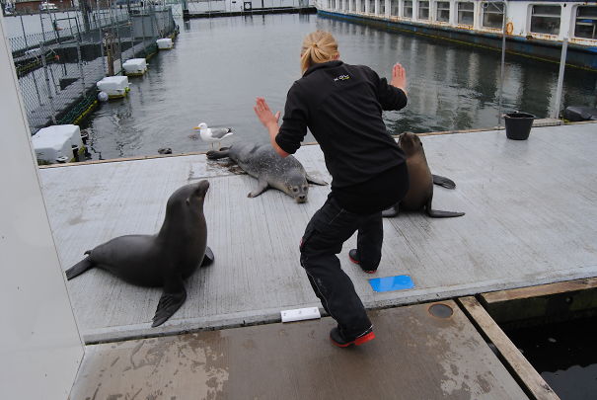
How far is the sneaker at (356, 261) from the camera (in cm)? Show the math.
Opposite edges: (349, 250), (373, 273)
True size across the view ≈ 21.3 cm
Apparent size = sqrt((373 - 349)^2 + (273 - 250)^2) = 33 px
Focal length ≈ 460 px
Distance from the camera = focal length * true size / apparent size = 460 * 21.3 / 33 = 296.9 cm
